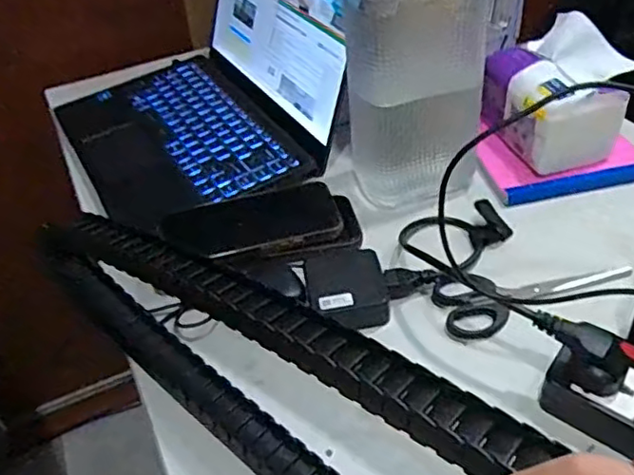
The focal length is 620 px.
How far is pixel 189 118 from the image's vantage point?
2.538 ft

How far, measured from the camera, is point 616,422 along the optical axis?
16.26 inches

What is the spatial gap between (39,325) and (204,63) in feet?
2.25

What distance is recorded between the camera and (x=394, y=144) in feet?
2.00

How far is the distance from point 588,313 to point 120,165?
0.50 meters

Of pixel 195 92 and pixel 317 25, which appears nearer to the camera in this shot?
pixel 317 25

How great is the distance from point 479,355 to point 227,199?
30.2 cm

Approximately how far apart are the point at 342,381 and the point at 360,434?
3.9 centimetres

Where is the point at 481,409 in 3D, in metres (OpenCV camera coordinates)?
(0.113, 0.117, 0.430)

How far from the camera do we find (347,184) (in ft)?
2.20

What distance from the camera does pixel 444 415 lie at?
1.411 feet

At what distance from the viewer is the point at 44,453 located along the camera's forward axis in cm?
138.3

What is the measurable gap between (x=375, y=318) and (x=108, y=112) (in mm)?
482

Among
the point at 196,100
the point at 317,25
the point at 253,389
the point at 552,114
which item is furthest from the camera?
the point at 196,100

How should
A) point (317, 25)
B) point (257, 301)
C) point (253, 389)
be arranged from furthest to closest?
1. point (317, 25)
2. point (257, 301)
3. point (253, 389)

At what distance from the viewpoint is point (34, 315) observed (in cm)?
126.8

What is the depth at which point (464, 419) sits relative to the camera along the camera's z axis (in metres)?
0.43

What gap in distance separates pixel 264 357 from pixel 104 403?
42.10 inches

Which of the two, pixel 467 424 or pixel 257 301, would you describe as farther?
pixel 257 301

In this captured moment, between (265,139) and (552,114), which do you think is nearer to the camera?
(552,114)

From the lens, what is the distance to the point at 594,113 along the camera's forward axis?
605 millimetres

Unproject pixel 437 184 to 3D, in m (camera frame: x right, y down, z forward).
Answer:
(0.123, -0.054, 0.630)

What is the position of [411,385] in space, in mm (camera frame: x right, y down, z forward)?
(68, 106, 454)
